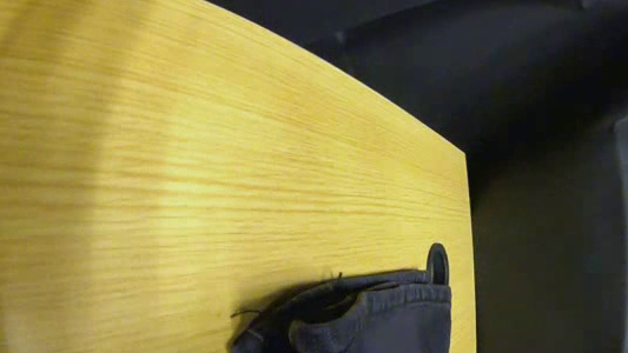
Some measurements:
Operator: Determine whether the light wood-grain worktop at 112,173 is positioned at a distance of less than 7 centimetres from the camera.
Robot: nope
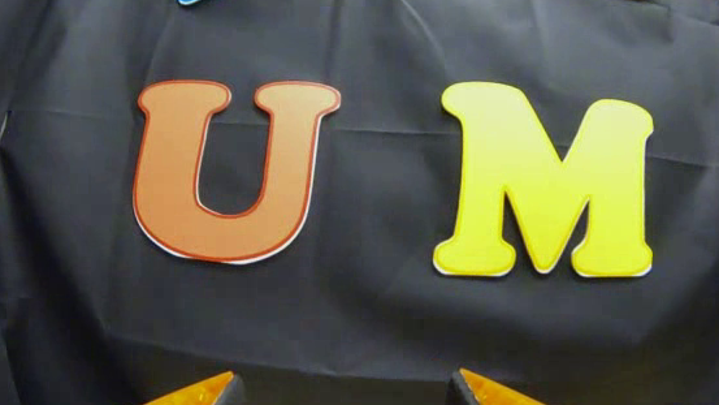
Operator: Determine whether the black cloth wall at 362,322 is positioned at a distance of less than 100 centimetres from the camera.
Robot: yep
